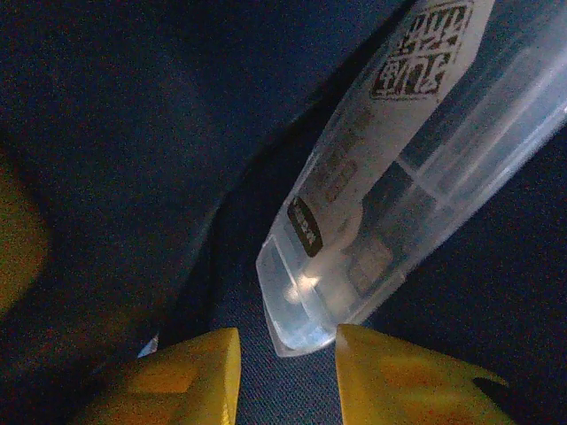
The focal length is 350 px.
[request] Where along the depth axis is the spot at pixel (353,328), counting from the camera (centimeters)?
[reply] 8.7 cm from the camera.
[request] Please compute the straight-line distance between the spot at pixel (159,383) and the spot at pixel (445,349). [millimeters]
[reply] My estimate is 68 mm.
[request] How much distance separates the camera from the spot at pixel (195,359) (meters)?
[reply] The camera is 0.073 m from the spot at pixel (195,359).
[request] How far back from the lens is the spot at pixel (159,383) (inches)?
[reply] It's 2.8 in away.
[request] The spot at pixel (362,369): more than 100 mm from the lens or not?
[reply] nope
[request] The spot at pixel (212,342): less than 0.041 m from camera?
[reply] nope
